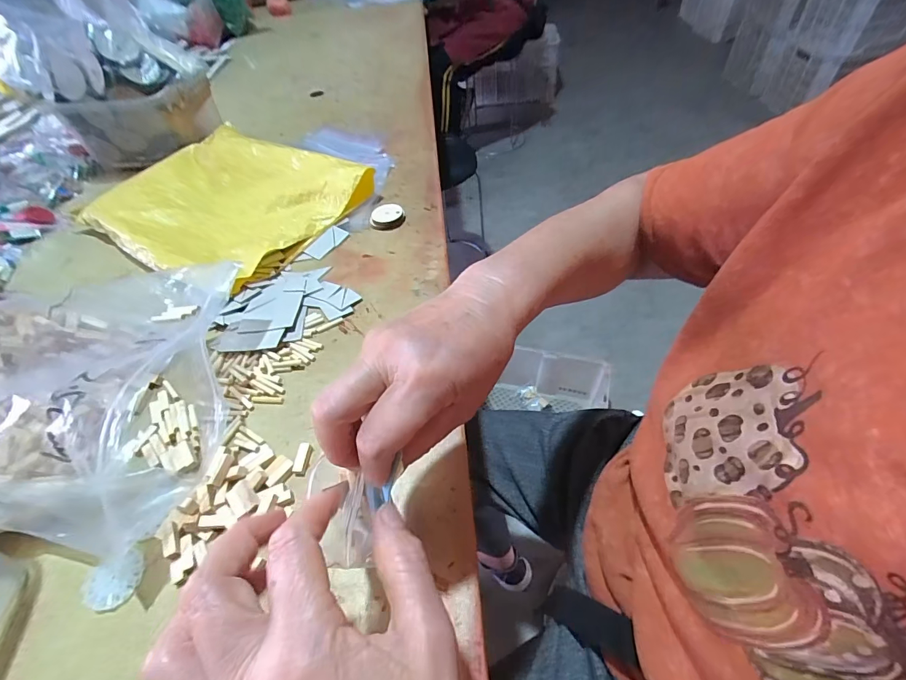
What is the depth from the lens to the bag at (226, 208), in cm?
58.3
